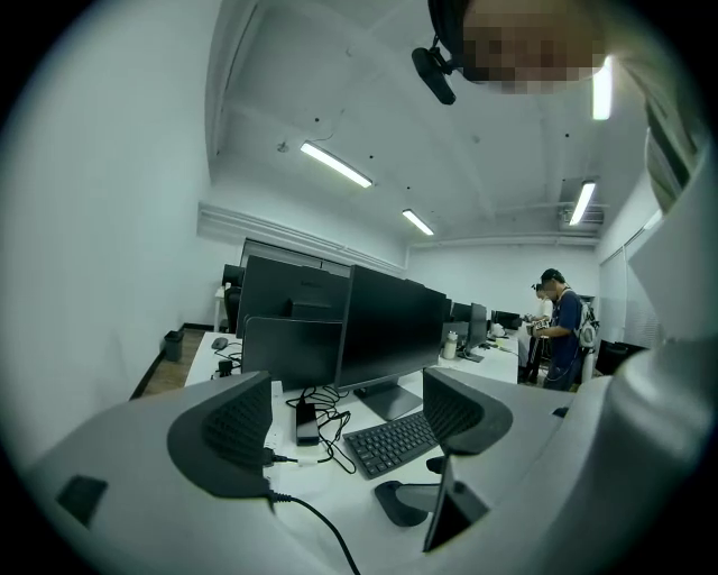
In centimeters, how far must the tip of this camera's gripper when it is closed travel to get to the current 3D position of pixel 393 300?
38.9

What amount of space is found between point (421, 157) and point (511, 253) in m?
3.025

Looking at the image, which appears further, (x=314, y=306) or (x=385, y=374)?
(x=314, y=306)

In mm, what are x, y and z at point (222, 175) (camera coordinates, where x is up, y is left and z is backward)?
(1924, 2306, -2132)

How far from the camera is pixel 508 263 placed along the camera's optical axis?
3169mm

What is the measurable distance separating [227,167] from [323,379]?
3606 millimetres

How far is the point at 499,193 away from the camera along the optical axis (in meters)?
2.486

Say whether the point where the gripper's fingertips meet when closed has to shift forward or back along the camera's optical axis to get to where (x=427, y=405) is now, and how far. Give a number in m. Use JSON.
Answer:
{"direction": "back", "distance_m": 0.033}

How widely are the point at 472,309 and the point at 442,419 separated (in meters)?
1.223

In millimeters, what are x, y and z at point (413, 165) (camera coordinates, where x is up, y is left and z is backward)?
(2112, -974, -2479)

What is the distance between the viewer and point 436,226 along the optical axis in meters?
4.296

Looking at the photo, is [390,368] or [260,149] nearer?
[390,368]

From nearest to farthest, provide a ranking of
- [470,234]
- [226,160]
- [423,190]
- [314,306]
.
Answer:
[314,306], [226,160], [423,190], [470,234]

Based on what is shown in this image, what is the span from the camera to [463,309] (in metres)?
1.957

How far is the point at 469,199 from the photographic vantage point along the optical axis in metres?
2.960

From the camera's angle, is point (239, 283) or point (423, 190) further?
point (423, 190)

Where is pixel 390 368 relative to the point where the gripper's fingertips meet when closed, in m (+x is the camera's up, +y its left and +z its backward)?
(-0.201, -0.098, -0.383)

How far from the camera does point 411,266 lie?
5051 mm

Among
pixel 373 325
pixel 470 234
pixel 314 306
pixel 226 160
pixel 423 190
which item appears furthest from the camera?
pixel 470 234

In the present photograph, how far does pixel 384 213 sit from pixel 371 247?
936mm

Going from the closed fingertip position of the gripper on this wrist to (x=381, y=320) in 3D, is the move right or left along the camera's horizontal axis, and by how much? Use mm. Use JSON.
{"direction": "right", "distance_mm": 61}

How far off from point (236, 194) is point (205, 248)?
106.6 cm

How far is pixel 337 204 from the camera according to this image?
3.548 m

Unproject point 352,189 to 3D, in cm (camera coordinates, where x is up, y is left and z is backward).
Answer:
(210.6, 9.0, -332.0)

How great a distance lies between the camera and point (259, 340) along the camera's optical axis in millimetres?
418

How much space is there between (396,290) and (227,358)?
0.723 metres

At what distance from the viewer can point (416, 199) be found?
133.38 inches
